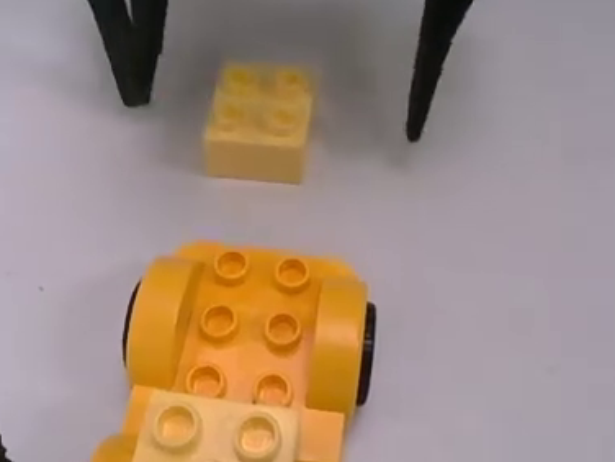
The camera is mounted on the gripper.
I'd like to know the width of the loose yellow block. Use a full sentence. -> The breadth of the loose yellow block is about 0.032 m.
